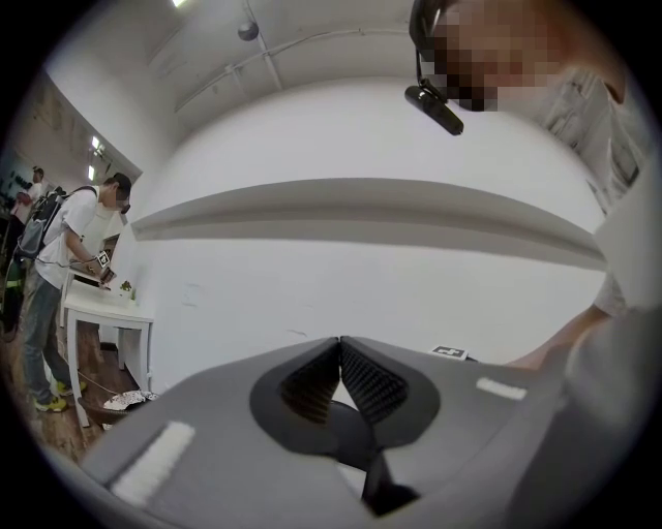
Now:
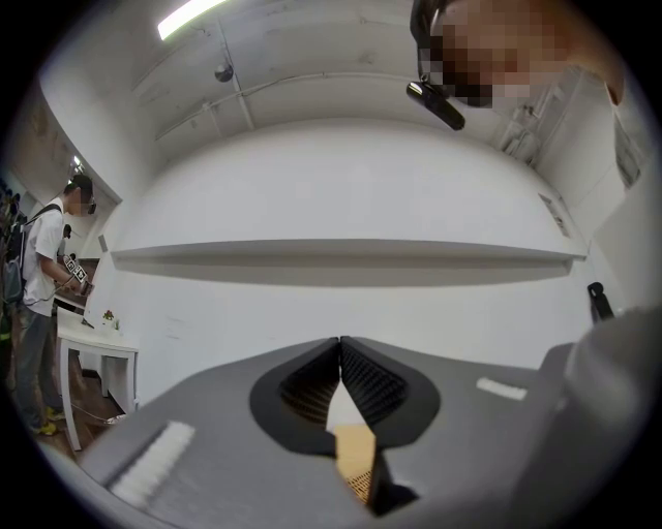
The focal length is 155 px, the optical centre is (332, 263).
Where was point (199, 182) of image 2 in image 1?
[224, 139]
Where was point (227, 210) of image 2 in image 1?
[257, 157]
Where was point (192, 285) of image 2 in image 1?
[215, 245]
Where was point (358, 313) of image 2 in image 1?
[421, 278]
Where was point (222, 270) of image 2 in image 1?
[250, 226]
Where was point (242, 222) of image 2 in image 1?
[277, 166]
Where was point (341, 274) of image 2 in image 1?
[399, 230]
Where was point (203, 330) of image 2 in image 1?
[224, 295]
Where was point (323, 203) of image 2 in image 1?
[378, 144]
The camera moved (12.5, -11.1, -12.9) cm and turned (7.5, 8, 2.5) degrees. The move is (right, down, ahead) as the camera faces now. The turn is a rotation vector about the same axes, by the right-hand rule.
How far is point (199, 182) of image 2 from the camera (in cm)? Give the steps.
Match in image 1: (224, 139)
Lens distortion: too large to triangulate
Depth ≈ 93.7 cm
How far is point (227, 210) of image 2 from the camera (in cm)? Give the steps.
Match in image 1: (257, 157)
Lens distortion: too large to triangulate
Depth ≈ 74.0 cm
